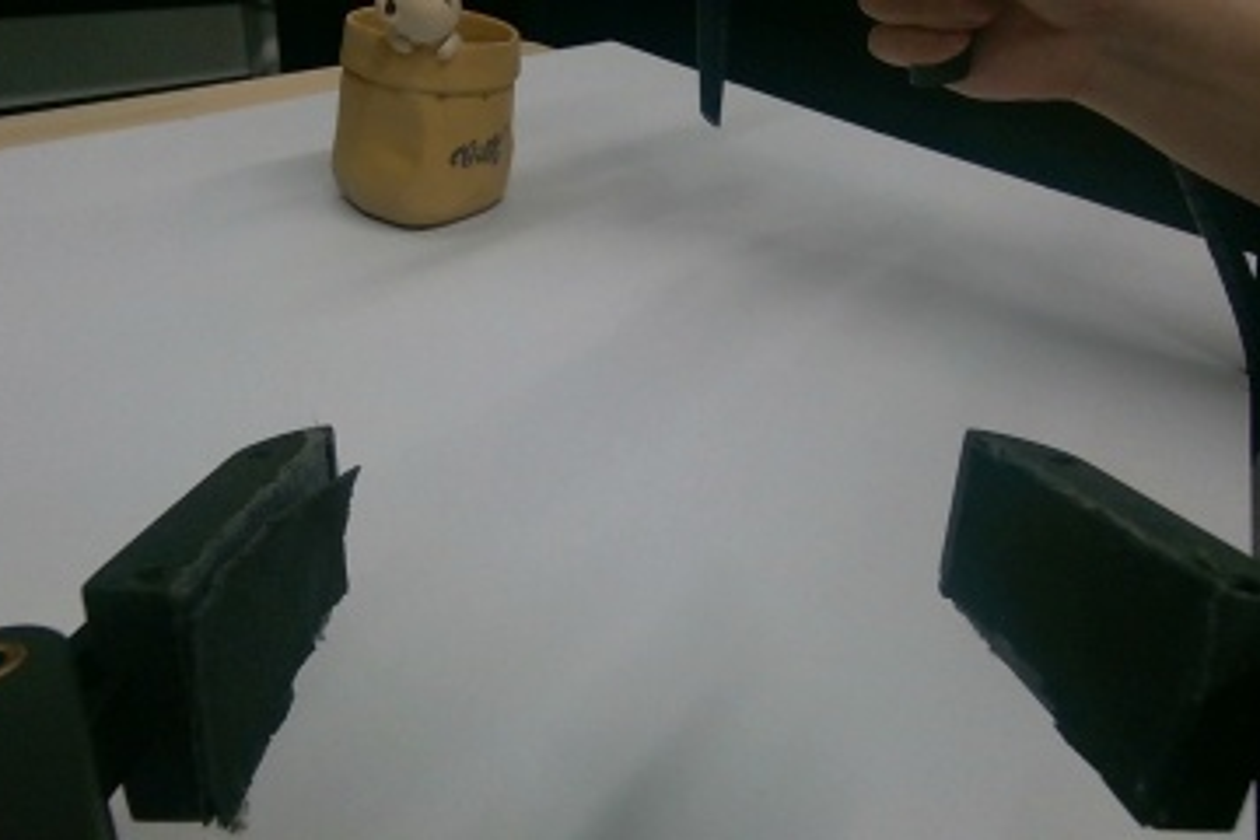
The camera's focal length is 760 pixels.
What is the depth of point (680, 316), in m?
0.320
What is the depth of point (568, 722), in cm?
17.3
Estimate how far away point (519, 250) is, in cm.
34.4
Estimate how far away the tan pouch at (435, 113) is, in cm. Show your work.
Actual size ≈ 7.6 cm
Opposite edges: (336, 107), (511, 119)
Size in pixels = sqrt((511 - 336)^2 + (119 - 107)^2) = 175 px
Depth = focal length * actual size / size in pixels = 760 * 7.6 / 175 = 33.0 cm
